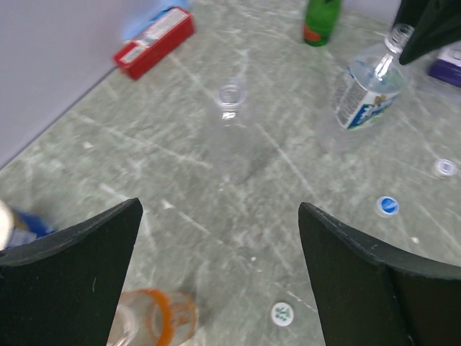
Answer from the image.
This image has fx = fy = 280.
To close the horizontal gap between the blue can at (21, 227) and the gripper by moving only the gripper, should it be shifted left or right?
Left.
Suppose the white cap at (282, 315) and the blue can at (21, 227) switched positions. On which side of the blue can at (21, 227) would the white cap at (282, 315) then be, right or left?
Left.
